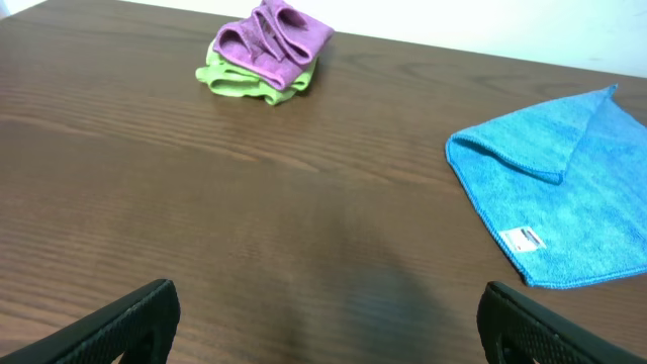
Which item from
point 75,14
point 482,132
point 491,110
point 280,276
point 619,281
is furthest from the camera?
point 75,14

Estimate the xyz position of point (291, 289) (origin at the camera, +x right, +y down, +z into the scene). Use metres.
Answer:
(-0.024, 0.077, 0.235)

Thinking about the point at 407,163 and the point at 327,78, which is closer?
the point at 407,163

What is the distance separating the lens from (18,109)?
0.344m

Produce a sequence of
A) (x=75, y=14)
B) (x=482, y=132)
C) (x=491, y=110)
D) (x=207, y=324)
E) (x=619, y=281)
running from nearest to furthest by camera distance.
(x=207, y=324) < (x=619, y=281) < (x=482, y=132) < (x=491, y=110) < (x=75, y=14)

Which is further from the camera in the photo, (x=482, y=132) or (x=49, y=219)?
(x=482, y=132)

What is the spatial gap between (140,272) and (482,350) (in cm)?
24.3

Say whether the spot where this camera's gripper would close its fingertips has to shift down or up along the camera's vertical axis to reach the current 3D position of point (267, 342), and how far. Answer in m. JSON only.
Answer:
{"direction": "down", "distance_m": 0.068}

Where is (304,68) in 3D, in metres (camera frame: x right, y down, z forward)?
(-0.024, -0.132, 0.379)

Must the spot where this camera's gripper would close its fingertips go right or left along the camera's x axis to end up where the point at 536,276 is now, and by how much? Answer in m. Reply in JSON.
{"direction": "right", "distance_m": 0.168}

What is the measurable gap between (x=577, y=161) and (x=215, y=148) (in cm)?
39.7

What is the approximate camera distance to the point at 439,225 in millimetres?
287

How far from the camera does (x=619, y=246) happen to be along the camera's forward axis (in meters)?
0.288

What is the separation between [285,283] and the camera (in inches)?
9.35

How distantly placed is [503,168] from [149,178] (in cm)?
34.8

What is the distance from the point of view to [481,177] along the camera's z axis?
32.8cm

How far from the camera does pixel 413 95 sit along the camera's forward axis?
438mm

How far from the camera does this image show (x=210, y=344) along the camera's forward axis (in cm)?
20.5

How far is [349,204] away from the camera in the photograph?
0.970 ft

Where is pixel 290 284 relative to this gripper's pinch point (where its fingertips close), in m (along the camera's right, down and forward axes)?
(-0.024, 0.040, 0.142)

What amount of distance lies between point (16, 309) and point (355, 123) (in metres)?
0.325

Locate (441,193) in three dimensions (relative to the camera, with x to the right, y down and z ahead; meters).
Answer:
(0.111, 0.011, 0.315)

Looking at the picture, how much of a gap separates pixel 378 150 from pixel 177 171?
7.94 inches

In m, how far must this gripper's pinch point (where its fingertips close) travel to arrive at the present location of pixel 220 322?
0.149

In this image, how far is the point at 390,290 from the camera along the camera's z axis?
241mm

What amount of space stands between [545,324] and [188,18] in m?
0.626

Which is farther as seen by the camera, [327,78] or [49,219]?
[327,78]
